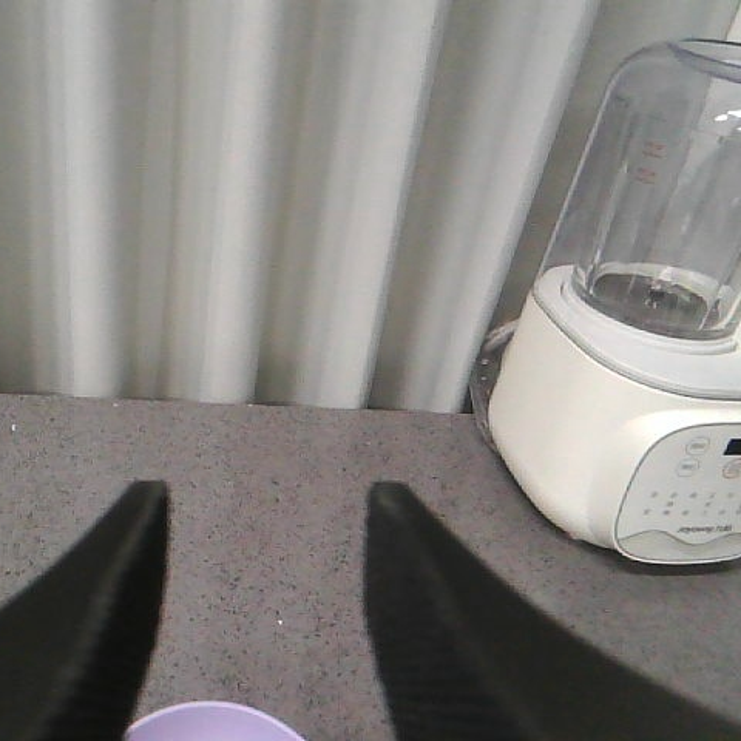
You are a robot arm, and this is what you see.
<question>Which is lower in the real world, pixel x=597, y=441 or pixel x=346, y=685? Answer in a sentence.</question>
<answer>It's pixel x=346, y=685.</answer>
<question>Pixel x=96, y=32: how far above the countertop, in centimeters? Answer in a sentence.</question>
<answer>It's 32.7 centimeters up.</answer>
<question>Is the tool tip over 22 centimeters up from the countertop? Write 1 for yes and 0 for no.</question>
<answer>1</answer>
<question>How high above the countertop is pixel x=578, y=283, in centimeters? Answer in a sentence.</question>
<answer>It's 18.4 centimeters up.</answer>
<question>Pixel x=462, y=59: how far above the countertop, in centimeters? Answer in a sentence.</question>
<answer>Its height is 32.8 centimeters.</answer>
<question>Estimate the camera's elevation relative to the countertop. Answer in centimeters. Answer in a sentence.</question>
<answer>It's 43.0 centimeters up.</answer>
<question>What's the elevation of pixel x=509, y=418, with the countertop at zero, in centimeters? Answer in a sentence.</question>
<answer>Its height is 6.1 centimeters.</answer>
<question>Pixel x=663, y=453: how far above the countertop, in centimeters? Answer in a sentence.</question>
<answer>Its height is 12.5 centimeters.</answer>
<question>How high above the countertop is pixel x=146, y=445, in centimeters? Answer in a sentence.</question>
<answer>Its height is 0.0 centimeters.</answer>
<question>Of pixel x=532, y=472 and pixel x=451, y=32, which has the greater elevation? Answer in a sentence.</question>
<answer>It's pixel x=451, y=32.</answer>
